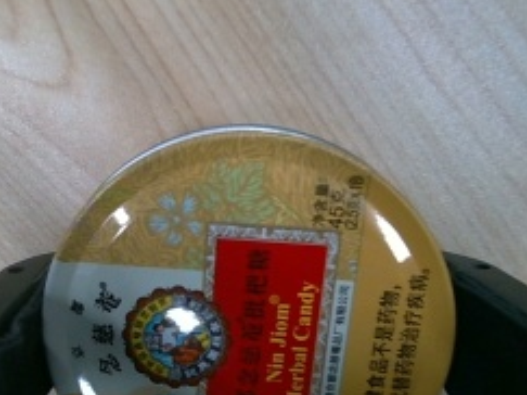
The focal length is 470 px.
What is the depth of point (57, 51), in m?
0.092
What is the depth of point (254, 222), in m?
0.066
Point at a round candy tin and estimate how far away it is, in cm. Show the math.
Pixel: (250, 302)
Opposite edges: (44, 313), (452, 313)
Span in pixels = 452 - 44 = 408 px
Actual span: about 6.0 cm
Distance = focal length * actual span / span in pixels = 470 * 6.0 / 408 = 6.9 cm
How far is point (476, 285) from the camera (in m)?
0.074
